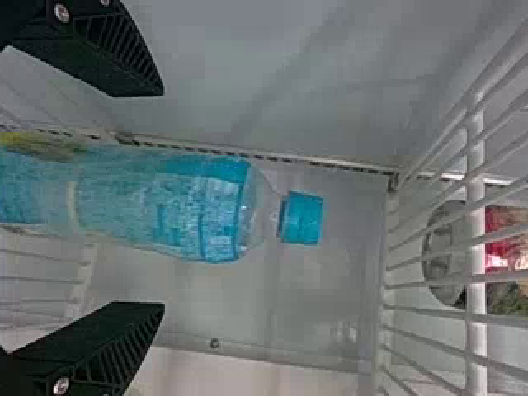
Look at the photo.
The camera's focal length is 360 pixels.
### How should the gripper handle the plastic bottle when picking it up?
It should close gently around the body of the bottle so that the plastic is not crushed.

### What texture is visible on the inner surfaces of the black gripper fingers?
The black gripper fingers have a series of parallel ribs with slots between them.

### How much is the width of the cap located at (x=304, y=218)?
2.5 centimeters

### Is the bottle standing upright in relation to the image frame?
No, it lies sideways.

